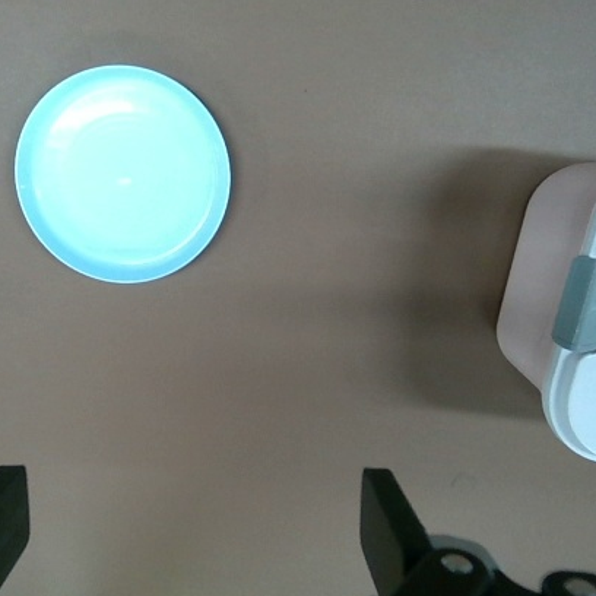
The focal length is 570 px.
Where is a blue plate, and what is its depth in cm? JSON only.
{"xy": [124, 174], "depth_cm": 49.9}
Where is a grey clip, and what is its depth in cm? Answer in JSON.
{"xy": [590, 303], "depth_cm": 37.7}
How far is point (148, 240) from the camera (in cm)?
51.4
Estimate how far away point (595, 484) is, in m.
0.60
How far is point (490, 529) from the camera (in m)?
0.61
